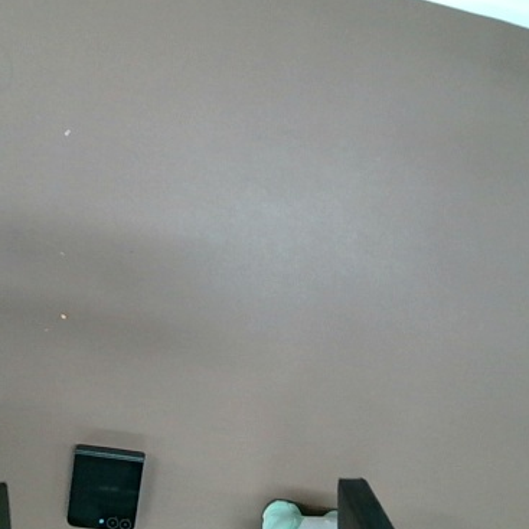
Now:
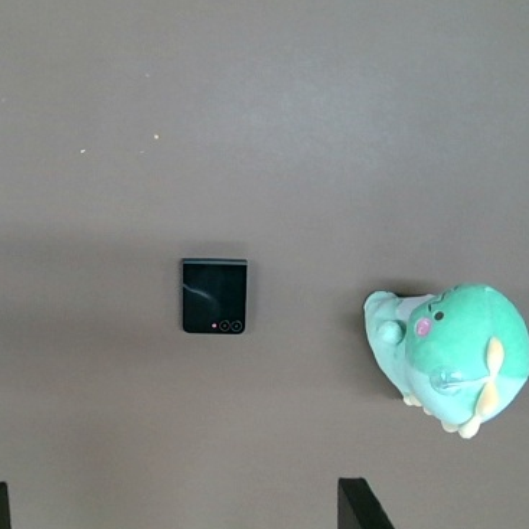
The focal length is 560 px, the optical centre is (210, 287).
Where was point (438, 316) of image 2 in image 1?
out of view
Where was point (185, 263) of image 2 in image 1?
[78, 452]
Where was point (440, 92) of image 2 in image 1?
[359, 309]
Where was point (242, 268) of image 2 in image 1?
[138, 465]
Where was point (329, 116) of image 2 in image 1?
[246, 318]
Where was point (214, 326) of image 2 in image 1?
[101, 522]
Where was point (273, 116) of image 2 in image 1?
[188, 311]
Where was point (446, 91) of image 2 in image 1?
[364, 308]
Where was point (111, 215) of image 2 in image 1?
[5, 391]
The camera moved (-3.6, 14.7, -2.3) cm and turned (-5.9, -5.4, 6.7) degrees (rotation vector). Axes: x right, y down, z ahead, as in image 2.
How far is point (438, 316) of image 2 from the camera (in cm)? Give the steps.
Match in image 1: out of view, so can't triangulate
Estimated depth ≈ 47.6 cm
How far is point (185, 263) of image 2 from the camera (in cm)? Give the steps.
Match in image 1: (78, 452)
Lens distortion: small
Without the rotation = (78, 452) rotated by (5.9, 5.4, -6.7) degrees = (151, 400)
Disparity in y = 400 - 263 = 137 px
Pixels from centre = 400 - 287 = 113 px
Depth = (focal length * move down - pixels from centre * move ahead) / disparity = (560 * 14.7 - 113 * (-2.3)) / 137 = (8232 - (-259.9)) / 137 = 8491.9 / 137 = 62.0 cm
